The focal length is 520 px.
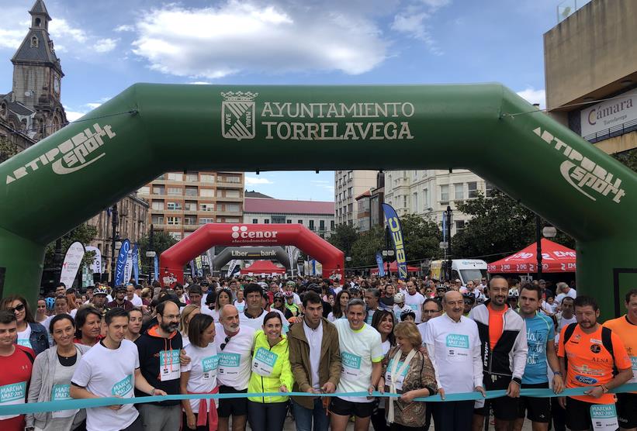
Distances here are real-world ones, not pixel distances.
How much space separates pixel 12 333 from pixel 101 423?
1.02 meters

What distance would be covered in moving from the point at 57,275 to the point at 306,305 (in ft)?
36.0

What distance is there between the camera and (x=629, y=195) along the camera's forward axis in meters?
6.88

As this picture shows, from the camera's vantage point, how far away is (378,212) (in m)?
70.4

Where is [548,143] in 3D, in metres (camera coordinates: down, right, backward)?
(-0.95, 3.06, -6.93)

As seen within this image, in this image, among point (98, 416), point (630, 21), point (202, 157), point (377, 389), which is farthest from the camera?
point (630, 21)

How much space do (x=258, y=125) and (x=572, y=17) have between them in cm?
2684

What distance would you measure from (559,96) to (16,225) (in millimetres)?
29211

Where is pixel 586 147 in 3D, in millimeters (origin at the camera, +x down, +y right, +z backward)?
(-906, 3574, -6973)

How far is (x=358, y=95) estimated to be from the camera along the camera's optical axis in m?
7.19

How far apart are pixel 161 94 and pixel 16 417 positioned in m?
4.27

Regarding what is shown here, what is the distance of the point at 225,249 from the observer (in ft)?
102

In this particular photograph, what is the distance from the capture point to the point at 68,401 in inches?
164

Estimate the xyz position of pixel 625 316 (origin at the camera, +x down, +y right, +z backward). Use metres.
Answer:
(1.03, 3.13, -5.32)

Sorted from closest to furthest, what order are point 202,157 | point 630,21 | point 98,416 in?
1. point 98,416
2. point 202,157
3. point 630,21

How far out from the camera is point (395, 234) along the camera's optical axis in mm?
17453

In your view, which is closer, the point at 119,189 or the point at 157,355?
the point at 157,355

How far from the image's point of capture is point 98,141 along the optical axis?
22.3 ft

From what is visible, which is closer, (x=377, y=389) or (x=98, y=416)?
(x=98, y=416)

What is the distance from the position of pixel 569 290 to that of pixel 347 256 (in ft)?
149

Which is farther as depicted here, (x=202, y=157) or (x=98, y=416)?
(x=202, y=157)

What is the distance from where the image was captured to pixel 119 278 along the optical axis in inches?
657

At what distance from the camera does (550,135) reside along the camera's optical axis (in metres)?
6.94
